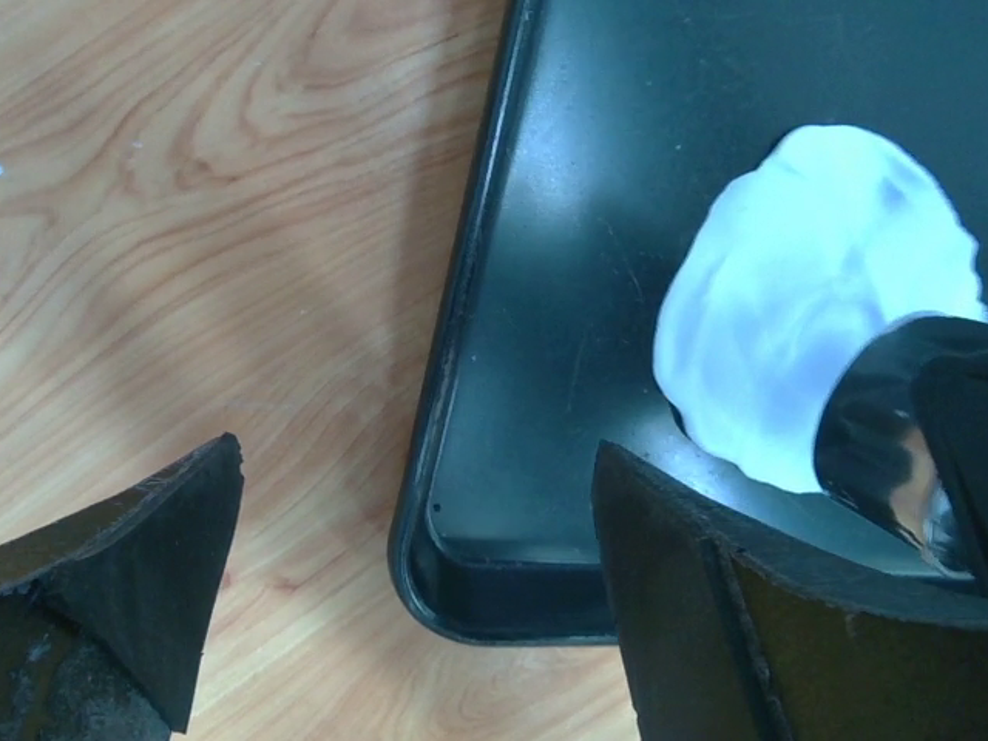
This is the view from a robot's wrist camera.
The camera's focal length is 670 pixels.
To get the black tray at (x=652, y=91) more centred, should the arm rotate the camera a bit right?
yes
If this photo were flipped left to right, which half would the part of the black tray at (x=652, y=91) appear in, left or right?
left
